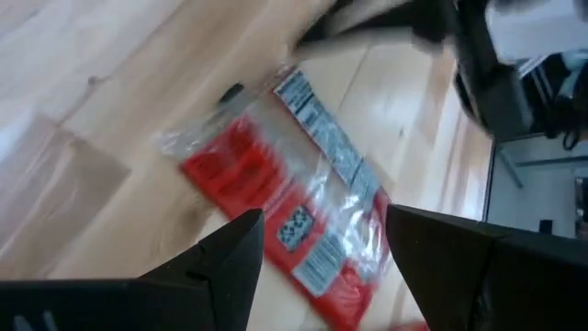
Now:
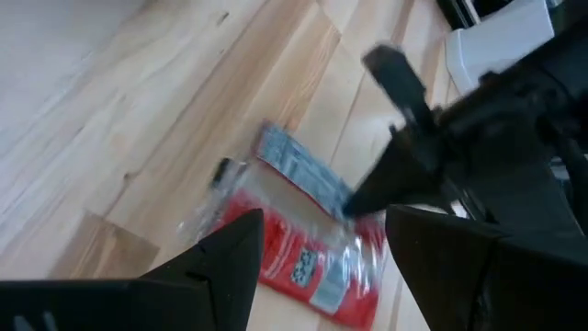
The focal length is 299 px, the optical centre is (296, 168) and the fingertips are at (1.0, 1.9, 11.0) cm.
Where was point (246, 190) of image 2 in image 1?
[250, 118]
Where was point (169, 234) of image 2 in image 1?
[146, 156]
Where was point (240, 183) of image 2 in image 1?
[246, 110]
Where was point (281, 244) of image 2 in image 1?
[276, 190]
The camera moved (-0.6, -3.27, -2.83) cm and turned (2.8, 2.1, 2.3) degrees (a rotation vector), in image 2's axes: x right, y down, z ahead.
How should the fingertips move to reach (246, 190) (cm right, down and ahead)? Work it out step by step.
In image 1: (250, 118)
Lens distortion: small
With the camera's turn undone = (250, 118) rotated by (-2.8, -2.1, -2.3) degrees = (237, 135)
Parallax in y = 135 - 190 = -55 px
Pixels from centre = 135 - 168 = -33 px
Depth = (focal length * move down - pixels from centre * move ahead) / parallax = (299 * (-3.27) - (-33) * (-2.83)) / (-55) = (-977.73 - 93.39) / (-55) = -1071.12 / (-55) = 19.5 cm
Right of the camera = (x - centre x) * depth / focal length = (246 - 296) * 19.5 / 299 = -3.3 cm
Down from the camera = (y - centre y) * depth / focal length = (190 - 168) * 19.5 / 299 = 1.4 cm
From the fingertips = (right, down, depth) - fingertips = (-3.3, 1.4, 19.5) - (1.0, 1.9, 11.0) = (-4.3, -0.5, 8.5) cm
Between the fingers? no
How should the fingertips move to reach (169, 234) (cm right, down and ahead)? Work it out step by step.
In image 1: (146, 156)
Lens distortion: small
With the camera's turn undone = (146, 156) rotated by (-2.8, -2.1, -2.3) degrees = (132, 177)
Parallax in y = 177 - 234 = -57 px
Pixels from centre = 177 - 168 = 9 px
Depth = (focal length * move down - pixels from centre * move ahead) / parallax = (299 * (-3.27) - 9 * (-2.83)) / (-57) = (-977.73 - (-25.47)) / (-57) = -952.26 / (-57) = 16.7 cm
Right of the camera ~ -7.2 cm
Down from the camera ~ 3.8 cm
From the fingertips = (right, down, depth) - fingertips = (-7.2, 3.8, 16.7) - (1.0, 1.9, 11.0) = (-8.2, 1.9, 5.7) cm
Between the fingers? no
